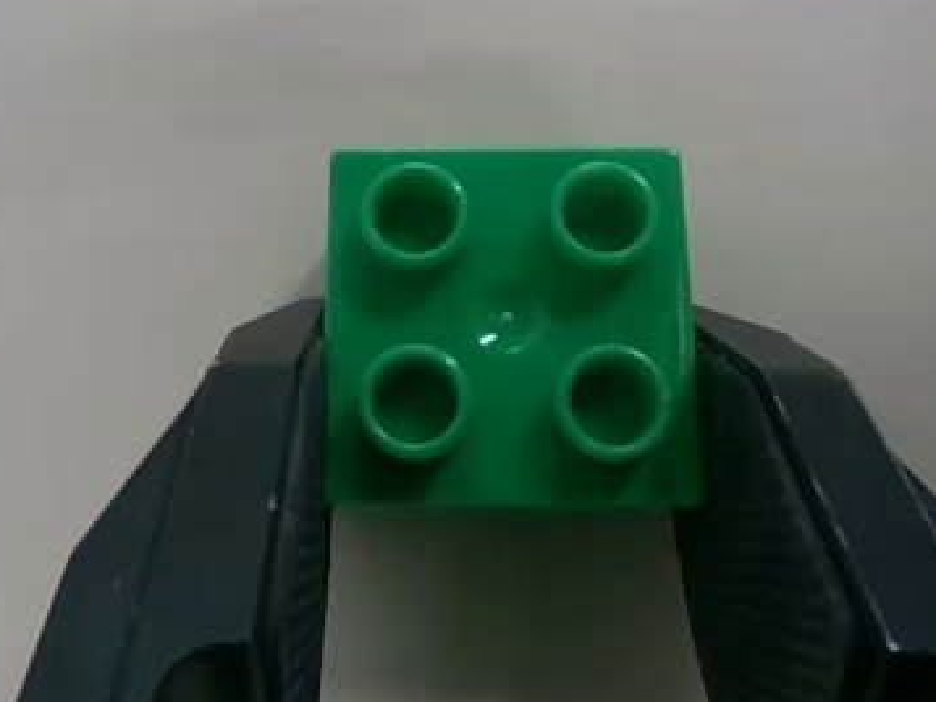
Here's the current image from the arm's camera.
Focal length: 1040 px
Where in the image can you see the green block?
(507,328)
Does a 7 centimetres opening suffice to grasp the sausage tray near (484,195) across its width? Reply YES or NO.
I can't tell, because I don't see any sausage tray.
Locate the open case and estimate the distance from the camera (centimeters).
This photo doesn't show any open case.
